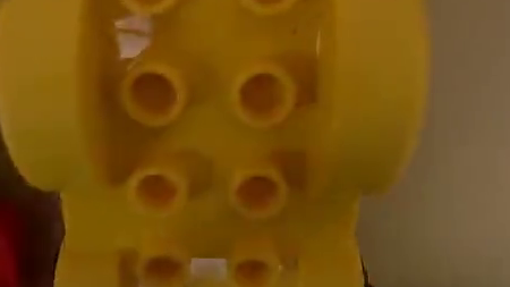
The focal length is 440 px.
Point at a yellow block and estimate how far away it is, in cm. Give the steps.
Pixel: (211, 76)
Opposite edges: (16, 162), (405, 162)
Apparent size = 405 - 16 = 389 px
Actual size ≈ 5.1 cm
Distance = focal length × actual size / apparent size = 440 × 5.1 / 389 = 5.8 cm
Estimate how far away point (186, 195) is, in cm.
6.2
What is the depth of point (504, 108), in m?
0.09
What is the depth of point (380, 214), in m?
0.10
